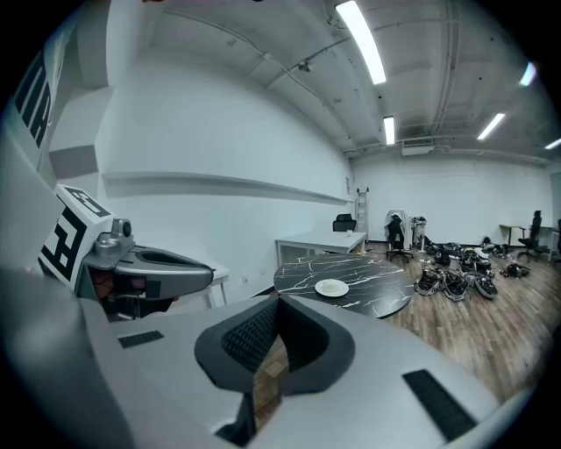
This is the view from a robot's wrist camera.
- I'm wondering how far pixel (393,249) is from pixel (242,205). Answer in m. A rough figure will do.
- 3.3 meters.
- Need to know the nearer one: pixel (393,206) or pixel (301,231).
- Pixel (301,231).
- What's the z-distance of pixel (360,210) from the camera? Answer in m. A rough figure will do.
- 4.3 meters.
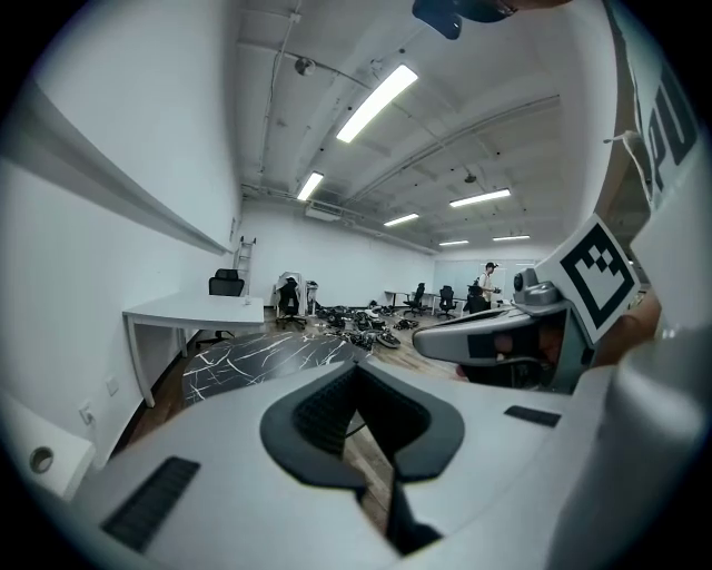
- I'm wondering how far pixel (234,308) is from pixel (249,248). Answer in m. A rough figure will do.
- 3.6 meters.
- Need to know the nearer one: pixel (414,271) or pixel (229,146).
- Pixel (229,146).
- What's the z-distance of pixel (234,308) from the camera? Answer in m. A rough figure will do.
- 1.2 meters.
